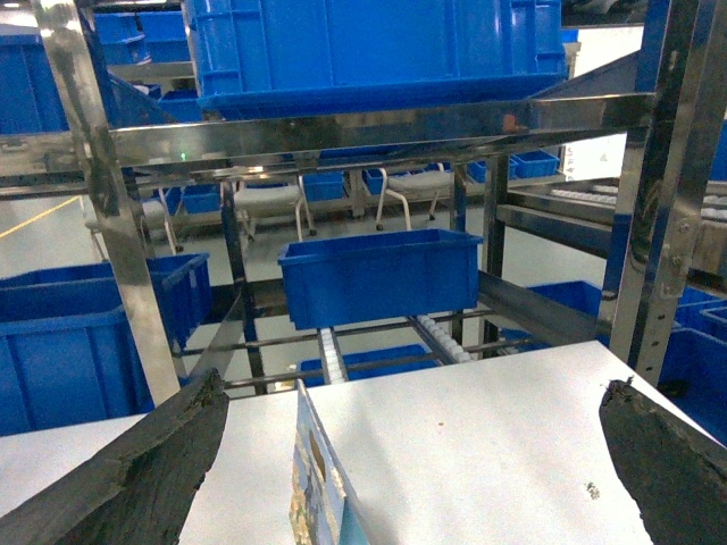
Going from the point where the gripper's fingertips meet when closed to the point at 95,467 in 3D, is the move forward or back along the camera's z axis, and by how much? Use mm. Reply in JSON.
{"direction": "back", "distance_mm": 32}

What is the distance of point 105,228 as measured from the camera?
19.45 inches

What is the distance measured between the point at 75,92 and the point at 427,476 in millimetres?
518

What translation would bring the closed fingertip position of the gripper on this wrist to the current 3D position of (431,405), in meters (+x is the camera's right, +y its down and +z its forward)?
(0.064, 0.132, 0.471)

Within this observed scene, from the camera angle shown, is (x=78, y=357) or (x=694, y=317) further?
(x=694, y=317)

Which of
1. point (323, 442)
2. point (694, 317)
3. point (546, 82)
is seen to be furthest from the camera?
point (694, 317)

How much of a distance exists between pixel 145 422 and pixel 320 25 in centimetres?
48.3

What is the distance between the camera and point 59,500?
0.207 ft

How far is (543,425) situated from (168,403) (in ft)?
1.72

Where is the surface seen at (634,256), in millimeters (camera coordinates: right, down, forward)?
(363, -37, 631)

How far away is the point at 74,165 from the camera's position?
466 millimetres

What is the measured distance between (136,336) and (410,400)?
0.34 metres

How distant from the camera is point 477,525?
417mm

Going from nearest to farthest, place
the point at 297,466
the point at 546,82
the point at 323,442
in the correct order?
1. the point at 323,442
2. the point at 297,466
3. the point at 546,82

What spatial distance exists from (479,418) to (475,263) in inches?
23.05

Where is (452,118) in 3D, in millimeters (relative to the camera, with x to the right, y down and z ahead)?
(89, -183, 507)

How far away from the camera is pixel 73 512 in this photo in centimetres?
6.1

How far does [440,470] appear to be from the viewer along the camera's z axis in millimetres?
478

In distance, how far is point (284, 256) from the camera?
104.3cm

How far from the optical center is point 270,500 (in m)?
0.46

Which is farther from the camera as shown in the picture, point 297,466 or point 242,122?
point 242,122

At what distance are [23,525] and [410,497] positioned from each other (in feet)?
1.43

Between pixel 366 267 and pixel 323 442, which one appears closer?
pixel 323 442

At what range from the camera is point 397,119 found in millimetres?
497

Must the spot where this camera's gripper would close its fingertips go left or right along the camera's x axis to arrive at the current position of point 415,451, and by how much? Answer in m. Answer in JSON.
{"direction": "right", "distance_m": 0.038}

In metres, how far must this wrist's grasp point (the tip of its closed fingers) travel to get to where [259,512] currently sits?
0.41

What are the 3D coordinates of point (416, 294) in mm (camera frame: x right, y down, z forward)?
(102, 28, 1075)
